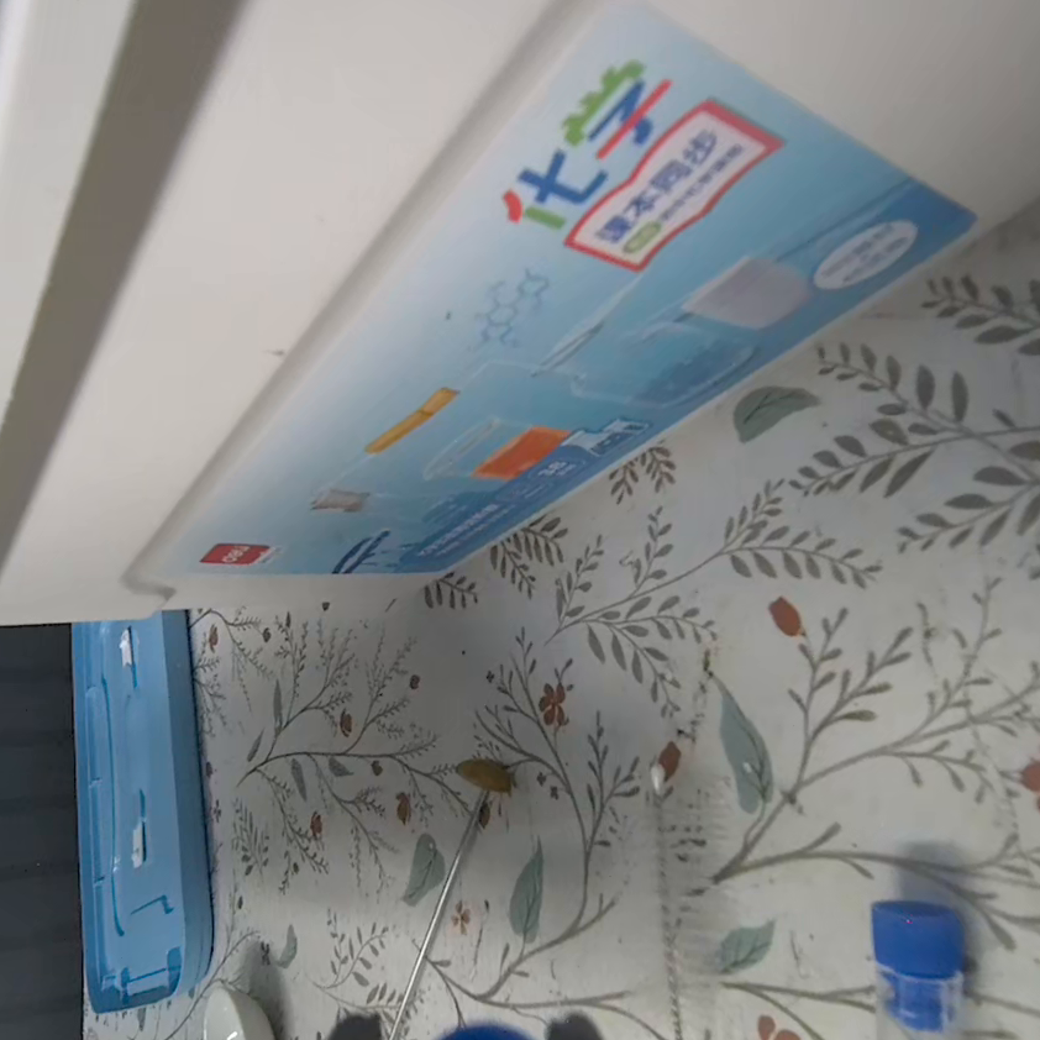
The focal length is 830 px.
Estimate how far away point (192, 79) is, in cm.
8.6
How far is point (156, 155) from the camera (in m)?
0.094
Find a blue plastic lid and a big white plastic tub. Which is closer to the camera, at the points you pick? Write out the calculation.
Blue plastic lid: at (915, 929), depth ≈ 15.8 cm
Big white plastic tub: at (397, 172), depth ≈ 10.7 cm
Compare the depths: 10.7 < 15.8
Answer: big white plastic tub
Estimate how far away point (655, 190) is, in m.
0.123
